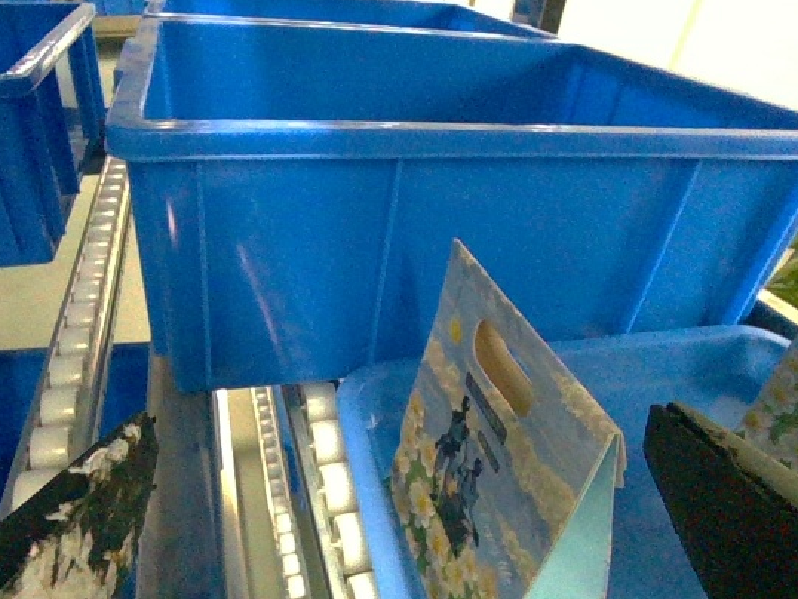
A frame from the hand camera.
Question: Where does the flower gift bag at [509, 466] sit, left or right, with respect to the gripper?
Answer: right

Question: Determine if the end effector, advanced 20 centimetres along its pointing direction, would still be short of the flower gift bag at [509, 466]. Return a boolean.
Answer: false

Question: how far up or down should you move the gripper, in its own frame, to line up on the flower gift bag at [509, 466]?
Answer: down by 10.0 centimetres

